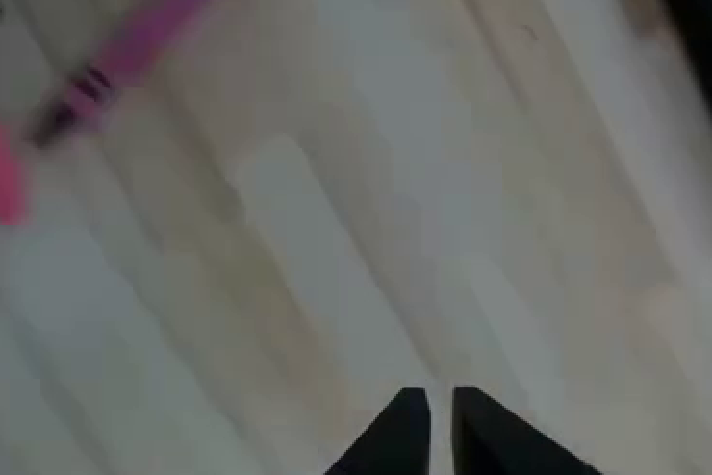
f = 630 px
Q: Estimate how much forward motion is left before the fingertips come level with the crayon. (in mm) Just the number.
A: 85
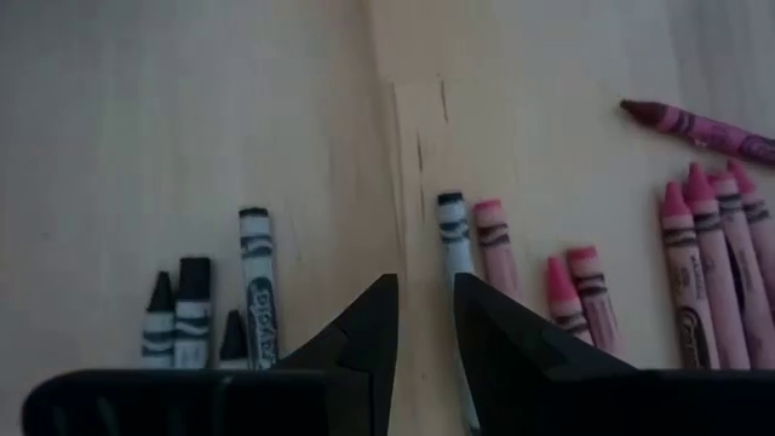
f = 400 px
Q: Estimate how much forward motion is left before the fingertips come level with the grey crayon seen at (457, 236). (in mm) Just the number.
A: 19
